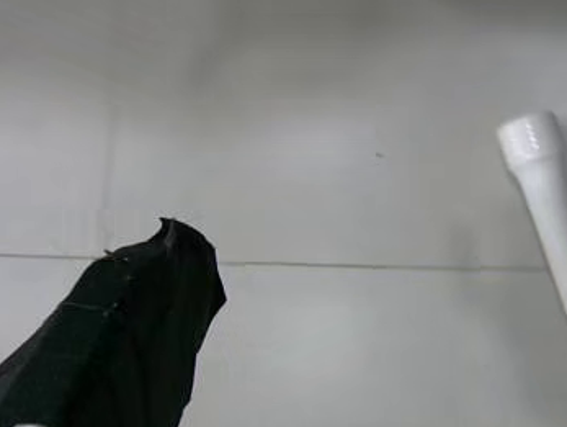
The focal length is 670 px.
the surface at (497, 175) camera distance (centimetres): 52.3
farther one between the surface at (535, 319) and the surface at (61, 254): surface at (61, 254)
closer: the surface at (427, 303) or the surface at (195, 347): surface at (195, 347)
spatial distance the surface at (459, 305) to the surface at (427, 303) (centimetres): 2.6
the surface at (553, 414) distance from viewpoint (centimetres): 49.3
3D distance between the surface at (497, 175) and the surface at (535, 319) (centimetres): 11.8
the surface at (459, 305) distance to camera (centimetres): 52.1
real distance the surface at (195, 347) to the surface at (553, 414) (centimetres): 47.1
